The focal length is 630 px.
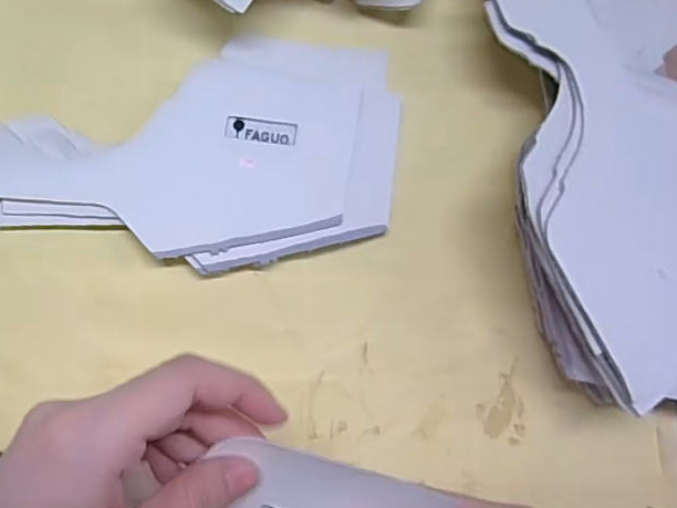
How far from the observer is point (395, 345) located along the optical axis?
0.32 m

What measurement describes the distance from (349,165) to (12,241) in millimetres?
170

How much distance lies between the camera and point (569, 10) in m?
0.33

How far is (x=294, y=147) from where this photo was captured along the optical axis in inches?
12.35

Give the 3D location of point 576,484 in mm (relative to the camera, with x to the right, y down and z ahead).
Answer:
(110, 113, 337)

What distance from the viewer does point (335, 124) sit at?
1.045ft

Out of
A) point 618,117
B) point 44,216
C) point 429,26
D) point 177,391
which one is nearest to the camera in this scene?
point 177,391

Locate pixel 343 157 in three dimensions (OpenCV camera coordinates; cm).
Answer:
(0.0, -4.6, 31.8)

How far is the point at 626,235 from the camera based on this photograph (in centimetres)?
30.9

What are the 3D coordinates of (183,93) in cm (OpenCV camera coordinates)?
(-7.8, -7.9, 30.4)

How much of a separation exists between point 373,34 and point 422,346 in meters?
0.16

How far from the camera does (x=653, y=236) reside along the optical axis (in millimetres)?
312

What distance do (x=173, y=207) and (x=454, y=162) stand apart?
147 mm

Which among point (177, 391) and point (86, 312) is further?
point (86, 312)

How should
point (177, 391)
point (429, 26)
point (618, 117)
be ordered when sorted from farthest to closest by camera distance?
1. point (429, 26)
2. point (618, 117)
3. point (177, 391)

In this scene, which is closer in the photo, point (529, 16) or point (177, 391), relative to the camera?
point (177, 391)

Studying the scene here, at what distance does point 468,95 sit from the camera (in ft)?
1.16

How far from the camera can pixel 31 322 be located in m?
0.28

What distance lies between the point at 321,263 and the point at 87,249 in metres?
0.12

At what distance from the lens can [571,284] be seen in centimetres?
29.3

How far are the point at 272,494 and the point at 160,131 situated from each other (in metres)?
0.18

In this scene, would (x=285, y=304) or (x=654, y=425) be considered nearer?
(x=285, y=304)

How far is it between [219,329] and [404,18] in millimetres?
189
